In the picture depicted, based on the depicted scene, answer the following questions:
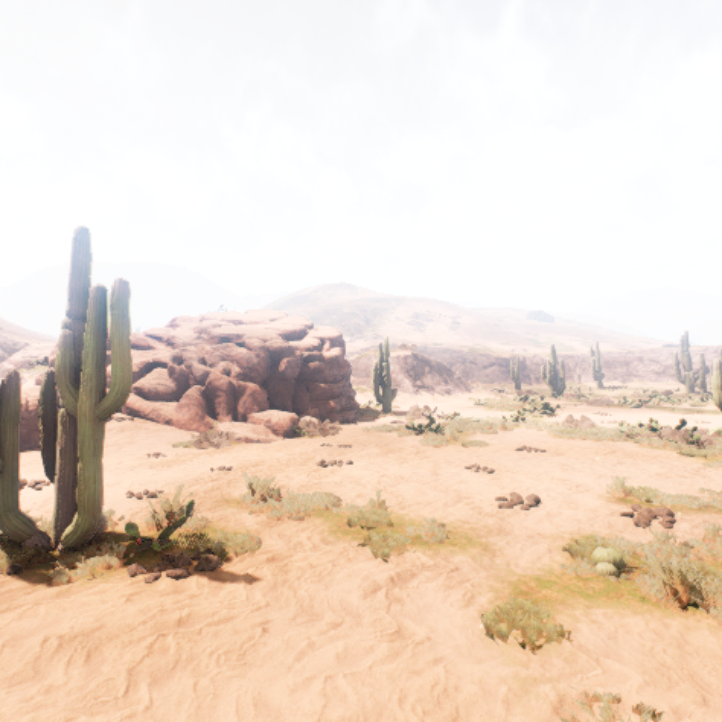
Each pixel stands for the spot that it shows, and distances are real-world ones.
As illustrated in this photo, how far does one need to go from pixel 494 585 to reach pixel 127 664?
3.17 meters

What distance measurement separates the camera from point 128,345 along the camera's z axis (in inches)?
214

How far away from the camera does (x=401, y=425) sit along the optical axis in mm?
16754

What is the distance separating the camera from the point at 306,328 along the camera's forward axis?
2233cm

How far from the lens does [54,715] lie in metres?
3.00

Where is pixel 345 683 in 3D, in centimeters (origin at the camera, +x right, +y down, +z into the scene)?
(-12, 206, 336)

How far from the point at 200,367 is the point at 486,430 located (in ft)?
32.5

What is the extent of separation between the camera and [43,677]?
339cm

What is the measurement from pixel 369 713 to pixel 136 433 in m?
12.9

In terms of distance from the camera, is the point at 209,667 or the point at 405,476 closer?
the point at 209,667

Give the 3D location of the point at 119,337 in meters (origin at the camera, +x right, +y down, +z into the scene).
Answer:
(-2.74, -0.27, 5.35)

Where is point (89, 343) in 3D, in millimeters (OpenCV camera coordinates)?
(-3140, -201, 5441)

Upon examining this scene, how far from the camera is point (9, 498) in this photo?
17.8 feet

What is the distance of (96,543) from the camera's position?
5908 mm

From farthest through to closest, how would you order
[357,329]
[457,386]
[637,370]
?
[357,329], [637,370], [457,386]

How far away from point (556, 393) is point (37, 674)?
3601 cm

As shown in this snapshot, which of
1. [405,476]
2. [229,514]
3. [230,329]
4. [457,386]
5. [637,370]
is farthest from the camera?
[637,370]

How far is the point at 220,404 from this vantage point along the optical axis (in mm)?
16389

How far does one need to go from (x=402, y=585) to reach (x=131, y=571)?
2.70 metres

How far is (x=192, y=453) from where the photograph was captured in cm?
1205

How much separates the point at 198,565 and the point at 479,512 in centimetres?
396

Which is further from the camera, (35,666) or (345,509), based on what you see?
(345,509)

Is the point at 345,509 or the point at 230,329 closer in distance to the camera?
the point at 345,509
